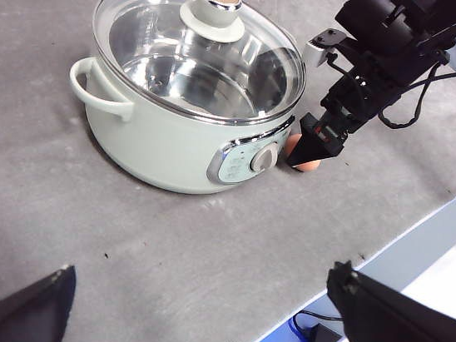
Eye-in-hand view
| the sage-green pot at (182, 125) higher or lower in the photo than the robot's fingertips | higher |
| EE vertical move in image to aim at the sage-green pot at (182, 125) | up |
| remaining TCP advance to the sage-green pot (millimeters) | 245 |
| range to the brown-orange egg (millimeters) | 527 |
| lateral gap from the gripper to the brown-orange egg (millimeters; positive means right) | 144 |
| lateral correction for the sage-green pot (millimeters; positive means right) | -20 |
